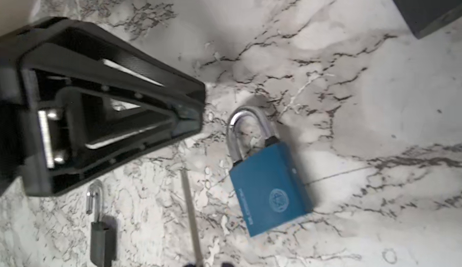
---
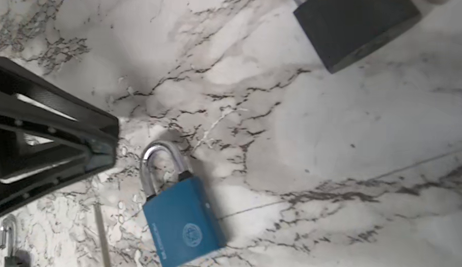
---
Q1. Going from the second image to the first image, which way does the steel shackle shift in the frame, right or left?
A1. right

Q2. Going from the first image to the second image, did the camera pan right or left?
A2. right

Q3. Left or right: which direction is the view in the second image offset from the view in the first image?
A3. right

